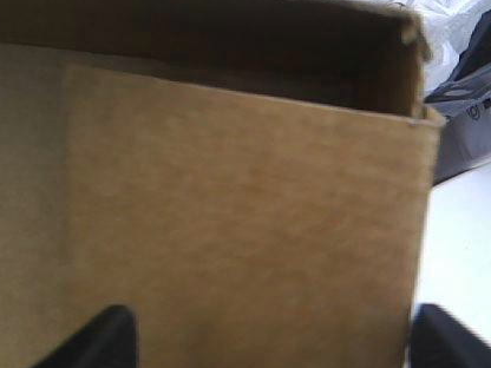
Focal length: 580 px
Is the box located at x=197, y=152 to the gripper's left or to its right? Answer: left
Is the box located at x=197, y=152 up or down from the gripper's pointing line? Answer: up
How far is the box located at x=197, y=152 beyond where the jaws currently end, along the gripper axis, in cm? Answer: 1.6 cm
